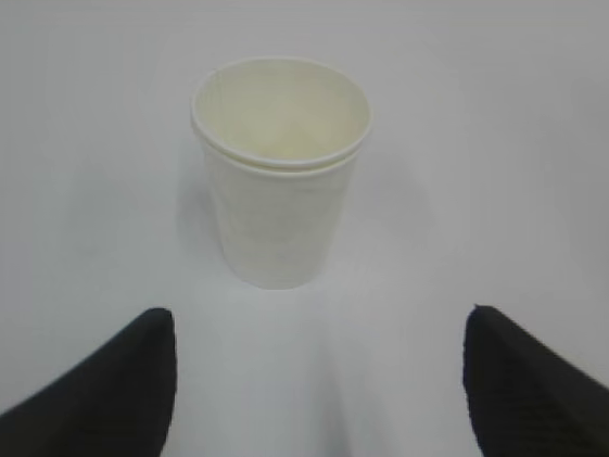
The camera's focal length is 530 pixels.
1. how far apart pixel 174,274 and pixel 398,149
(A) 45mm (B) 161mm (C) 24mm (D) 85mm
B
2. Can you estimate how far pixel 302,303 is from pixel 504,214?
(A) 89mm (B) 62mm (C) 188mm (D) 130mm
D
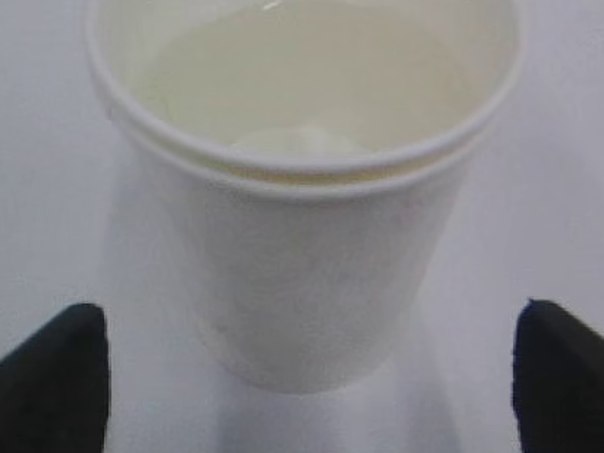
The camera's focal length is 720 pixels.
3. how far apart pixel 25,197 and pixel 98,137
29mm.
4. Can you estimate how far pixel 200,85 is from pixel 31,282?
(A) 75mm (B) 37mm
A
